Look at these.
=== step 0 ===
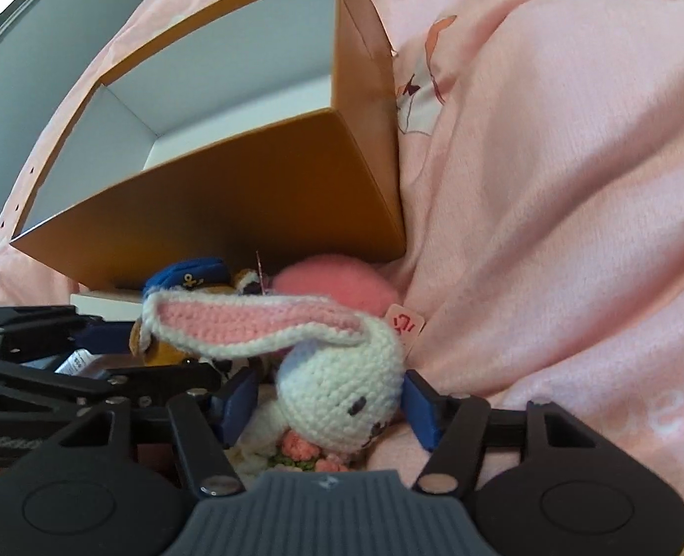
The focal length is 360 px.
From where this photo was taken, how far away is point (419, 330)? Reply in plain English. Relative to the camera, point (419, 330) sits at a depth of 16 cm.
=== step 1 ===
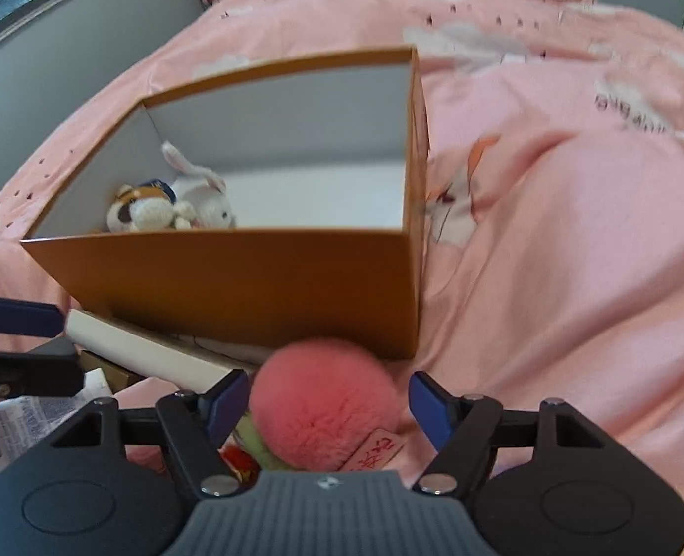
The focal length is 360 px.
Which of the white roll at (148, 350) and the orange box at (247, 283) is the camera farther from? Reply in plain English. Seen from the camera, of the white roll at (148, 350) and the orange box at (247, 283) the further one is the white roll.
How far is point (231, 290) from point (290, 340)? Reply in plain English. The distance of point (231, 290) from point (290, 340) is about 6 cm.
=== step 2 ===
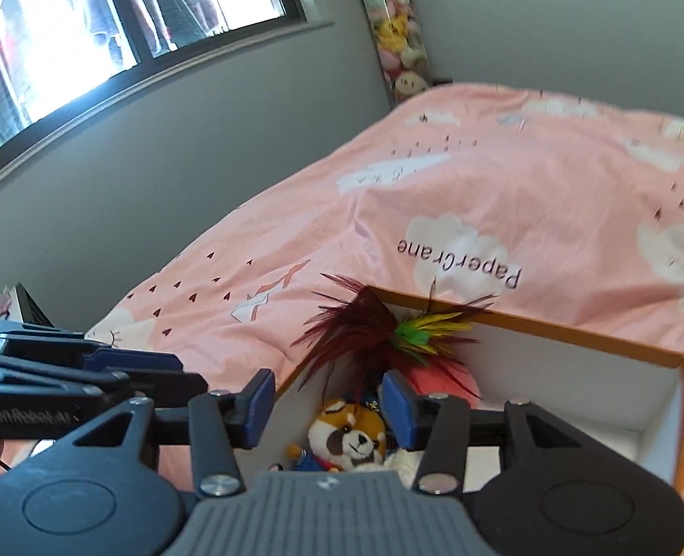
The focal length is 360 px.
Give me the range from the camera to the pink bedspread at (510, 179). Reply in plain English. The pink bedspread at (510, 179) sits 44 cm from the camera.
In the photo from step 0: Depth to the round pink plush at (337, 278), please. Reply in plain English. Relative to the camera, the round pink plush at (337, 278) sits at a depth of 17 cm.
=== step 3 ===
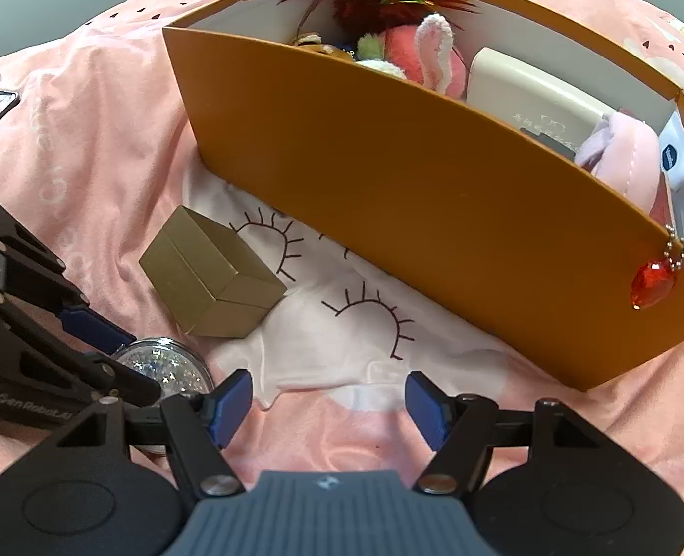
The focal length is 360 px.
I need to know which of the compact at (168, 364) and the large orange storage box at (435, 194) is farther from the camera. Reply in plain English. Between the compact at (168, 364) and the large orange storage box at (435, 194), the object deeper in the scene is the compact.
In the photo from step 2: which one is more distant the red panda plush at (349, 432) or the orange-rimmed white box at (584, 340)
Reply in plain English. Of the red panda plush at (349, 432) and the orange-rimmed white box at (584, 340), the more distant from the viewpoint is the red panda plush.
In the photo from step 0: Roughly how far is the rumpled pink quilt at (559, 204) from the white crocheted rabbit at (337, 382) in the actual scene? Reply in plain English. The rumpled pink quilt at (559, 204) and the white crocheted rabbit at (337, 382) sit about 10 cm from each other.
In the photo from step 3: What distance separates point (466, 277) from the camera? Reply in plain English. Point (466, 277) appears at a camera distance of 17 cm.
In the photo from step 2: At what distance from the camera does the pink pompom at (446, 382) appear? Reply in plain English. The estimated depth of the pink pompom at (446, 382) from the camera is 29 cm.
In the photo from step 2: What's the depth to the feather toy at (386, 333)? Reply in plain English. Relative to the camera, the feather toy at (386, 333) sits at a depth of 32 cm.
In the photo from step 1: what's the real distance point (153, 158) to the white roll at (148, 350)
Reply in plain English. The 3D distance between point (153, 158) and the white roll at (148, 350) comes to 25 cm.
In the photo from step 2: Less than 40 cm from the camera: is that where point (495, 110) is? nope
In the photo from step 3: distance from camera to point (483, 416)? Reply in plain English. The estimated depth of point (483, 416) from the camera is 8 cm.
